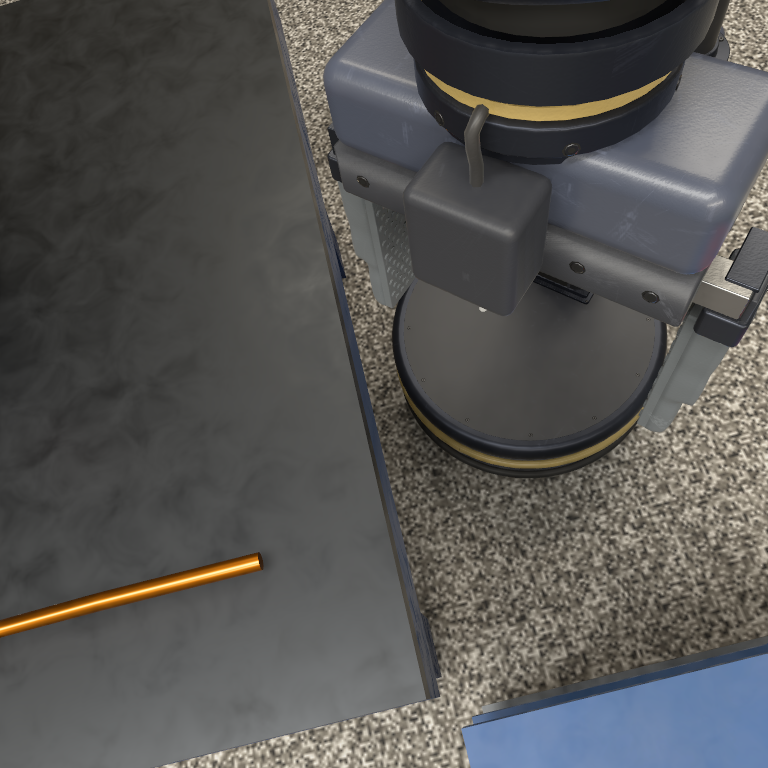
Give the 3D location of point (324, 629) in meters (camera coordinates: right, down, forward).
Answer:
(-0.061, 0.254, 0.717)

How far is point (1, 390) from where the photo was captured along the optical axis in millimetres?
895

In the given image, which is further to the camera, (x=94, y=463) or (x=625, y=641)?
(x=625, y=641)

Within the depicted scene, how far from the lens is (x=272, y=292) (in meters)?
0.893

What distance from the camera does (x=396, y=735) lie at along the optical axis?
1.443 m

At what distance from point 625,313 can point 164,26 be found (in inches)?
40.40

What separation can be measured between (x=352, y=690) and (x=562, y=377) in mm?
899

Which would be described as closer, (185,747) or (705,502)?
(185,747)

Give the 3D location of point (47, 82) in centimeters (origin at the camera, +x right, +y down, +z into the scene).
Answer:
(-54.3, -48.7, 112.0)

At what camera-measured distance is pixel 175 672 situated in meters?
0.722

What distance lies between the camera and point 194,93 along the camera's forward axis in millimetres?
1059

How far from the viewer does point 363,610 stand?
718mm

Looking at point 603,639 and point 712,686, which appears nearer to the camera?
point 712,686

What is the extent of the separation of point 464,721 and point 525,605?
268 millimetres

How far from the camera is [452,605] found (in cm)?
152.8

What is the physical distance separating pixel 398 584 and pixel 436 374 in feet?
2.597

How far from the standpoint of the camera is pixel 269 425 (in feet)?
2.685

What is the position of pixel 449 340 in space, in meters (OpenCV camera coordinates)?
(0.142, -0.094, 1.502)

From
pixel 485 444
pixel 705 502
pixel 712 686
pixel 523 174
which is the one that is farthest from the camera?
pixel 705 502

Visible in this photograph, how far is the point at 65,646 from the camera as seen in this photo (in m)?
0.750

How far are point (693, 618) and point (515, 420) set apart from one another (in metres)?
0.563

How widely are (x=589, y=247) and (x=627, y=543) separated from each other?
147.9cm

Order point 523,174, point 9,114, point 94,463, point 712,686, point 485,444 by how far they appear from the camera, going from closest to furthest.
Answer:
point 523,174
point 712,686
point 94,463
point 9,114
point 485,444
